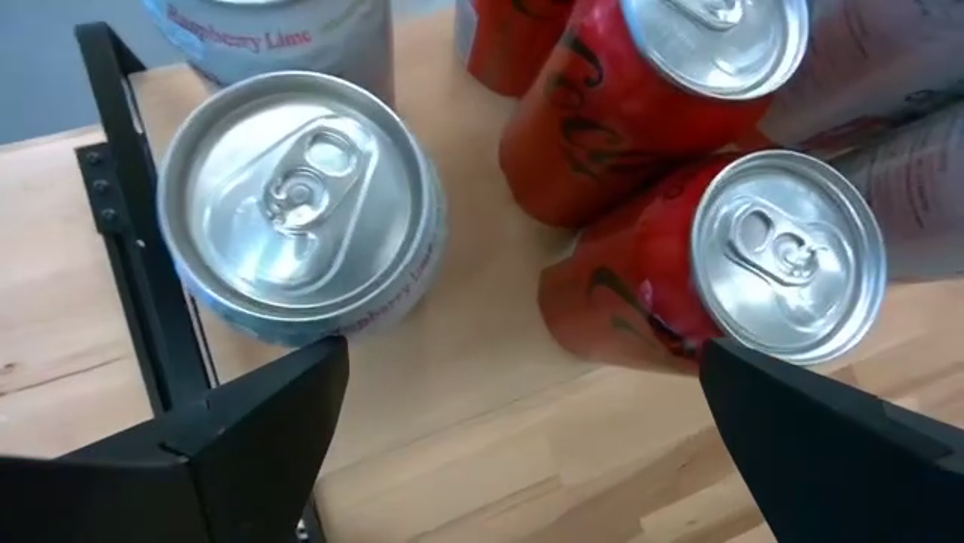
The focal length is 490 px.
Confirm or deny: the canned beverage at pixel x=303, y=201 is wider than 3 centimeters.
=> Yes
